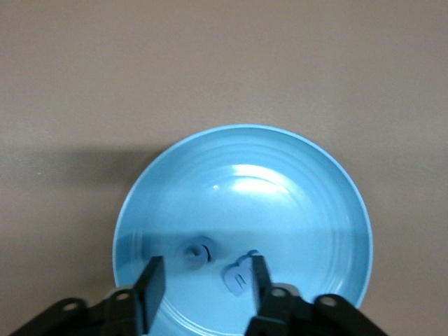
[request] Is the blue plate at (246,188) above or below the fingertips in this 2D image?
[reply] above
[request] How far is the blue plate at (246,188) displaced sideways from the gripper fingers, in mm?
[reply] right by 28 millimetres
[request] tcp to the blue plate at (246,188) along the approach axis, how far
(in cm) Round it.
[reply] approximately 6 centimetres
